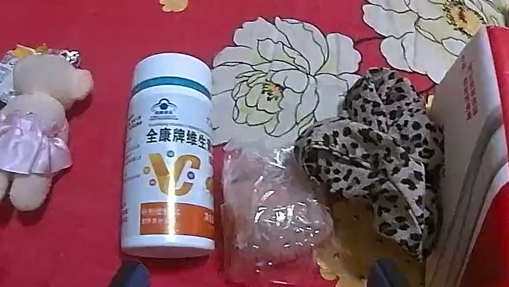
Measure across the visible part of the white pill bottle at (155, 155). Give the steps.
True size ≈ 4.6 cm
Endpoints: (124, 155), (211, 155)
Apparent size = 211 - 124 = 87 px
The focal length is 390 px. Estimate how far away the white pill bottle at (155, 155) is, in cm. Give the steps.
Distance from the camera = focal length * true size / apparent size = 390 * 4.6 / 87 = 20.6 cm
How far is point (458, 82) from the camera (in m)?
0.18
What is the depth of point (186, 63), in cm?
21.5
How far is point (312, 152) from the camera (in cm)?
18.4
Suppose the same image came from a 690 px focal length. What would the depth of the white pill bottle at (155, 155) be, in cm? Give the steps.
Distance from the camera = focal length * true size / apparent size = 690 * 4.6 / 87 = 36.5 cm
